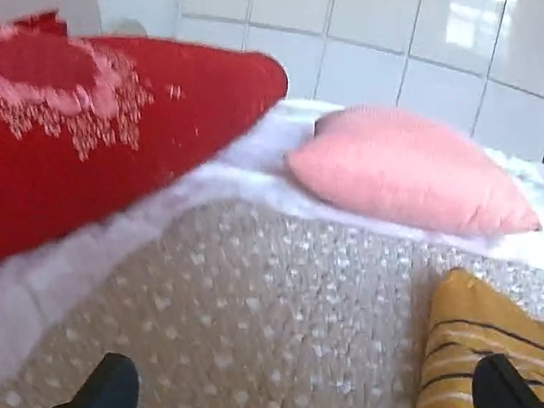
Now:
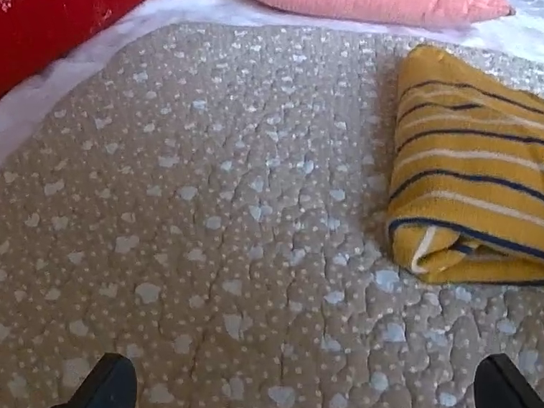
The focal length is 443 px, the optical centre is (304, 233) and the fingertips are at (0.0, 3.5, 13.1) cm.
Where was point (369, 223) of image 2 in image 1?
out of view
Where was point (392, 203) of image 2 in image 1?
out of view
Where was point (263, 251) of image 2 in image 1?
out of view
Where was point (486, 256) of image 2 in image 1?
out of view
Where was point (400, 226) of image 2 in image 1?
out of view
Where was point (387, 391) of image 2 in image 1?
out of view
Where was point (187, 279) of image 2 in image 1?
out of view
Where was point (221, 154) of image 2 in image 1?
[271, 362]
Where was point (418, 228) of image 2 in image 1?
out of view
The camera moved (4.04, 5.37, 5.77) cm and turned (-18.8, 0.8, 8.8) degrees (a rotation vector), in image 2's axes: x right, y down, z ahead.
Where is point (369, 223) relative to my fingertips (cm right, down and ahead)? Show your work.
Match in image 1: out of view, so can't triangulate
Estimated depth ≈ 30.6 cm
Right of the camera = (x - centre x) × depth / focal length = (369 - 304) × 30.6 / 443 = 4.5 cm
Down from the camera = (y - centre y) × depth / focal length = (223 - 233) × 30.6 / 443 = -0.7 cm
Offset = (right, down, depth) - fingertips = (4.5, -0.7, 30.6) - (0.0, 3.5, 13.1) = (4.5, -4.2, 17.5) cm
Between the fingers? no
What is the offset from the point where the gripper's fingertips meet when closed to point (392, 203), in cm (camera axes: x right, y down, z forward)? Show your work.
Match in image 1: out of view, so can't triangulate
Estimated depth ≈ 28.6 cm
Right of the camera = (x - centre x) × depth / focal length = (392 - 304) × 28.6 / 443 = 5.7 cm
Down from the camera = (y - centre y) × depth / focal length = (203 - 233) × 28.6 / 443 = -1.9 cm
Offset = (right, down, depth) - fingertips = (5.7, -1.9, 28.6) - (0.0, 3.5, 13.1) = (5.7, -5.4, 15.5) cm
Between the fingers? no
